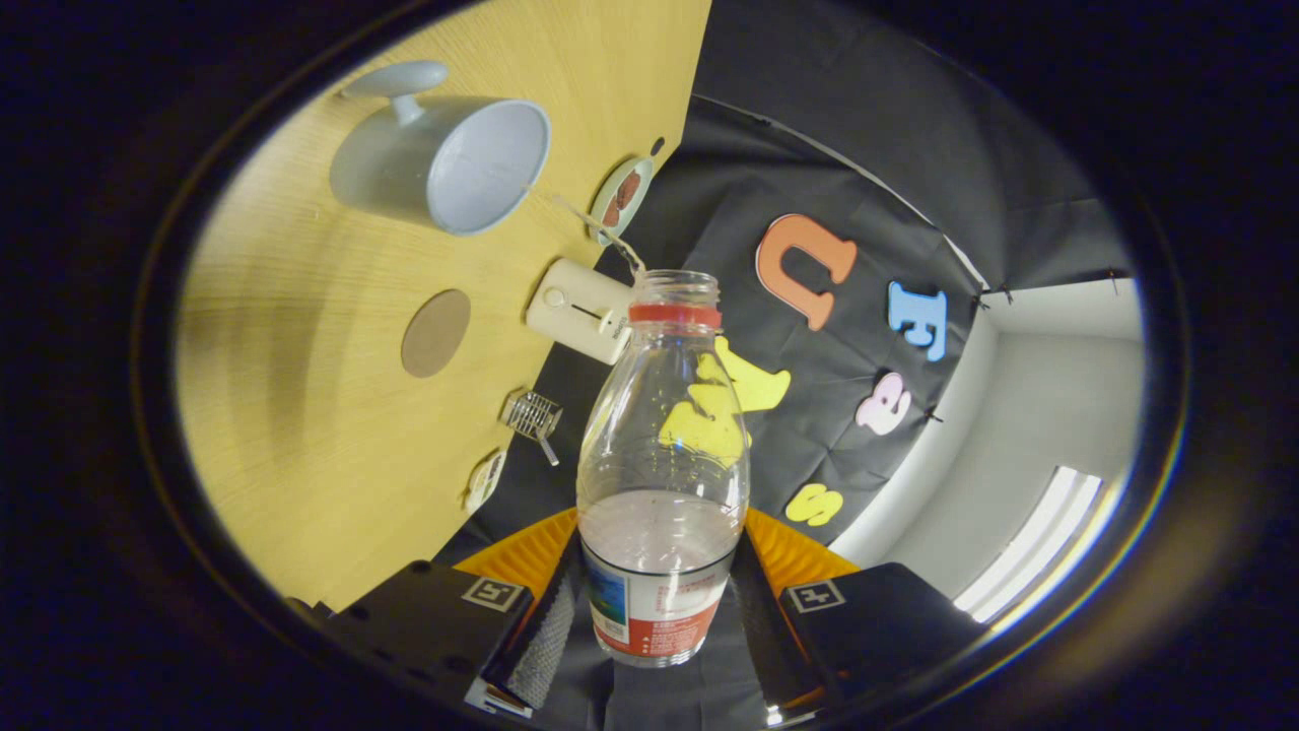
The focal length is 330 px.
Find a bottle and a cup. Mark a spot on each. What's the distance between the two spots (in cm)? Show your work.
Bottle: at (665, 443), depth ≈ 9.7 cm
Cup: at (439, 163), depth ≈ 9.4 cm
Gap across the image ≈ 16.8 cm
Depth gap = 9.7 - 9.4 = 0.3 cm
Distance = √(gap across the image² + depth gap²) = √(16.8² + 0.3²) = 16.8 cm
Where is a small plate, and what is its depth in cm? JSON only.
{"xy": [637, 165], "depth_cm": 46.8}
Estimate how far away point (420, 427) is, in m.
0.35
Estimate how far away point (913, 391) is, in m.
0.98
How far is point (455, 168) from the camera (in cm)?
10.6
